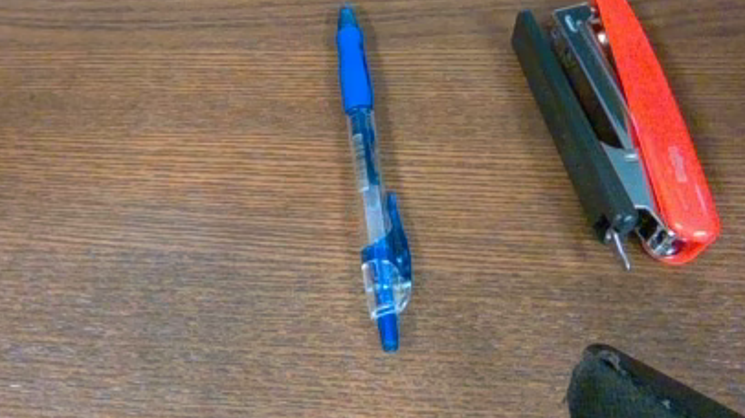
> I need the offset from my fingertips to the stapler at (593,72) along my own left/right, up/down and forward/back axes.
Go 4.2 inches to the right, 0.4 inches up and 5.1 inches forward.
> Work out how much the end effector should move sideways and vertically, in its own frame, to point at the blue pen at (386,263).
To line the gripper up with the blue pen at (386,263) in its own frame, it should move 1.3 inches to the right and 1.6 inches down.
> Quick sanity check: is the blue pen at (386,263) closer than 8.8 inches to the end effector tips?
yep
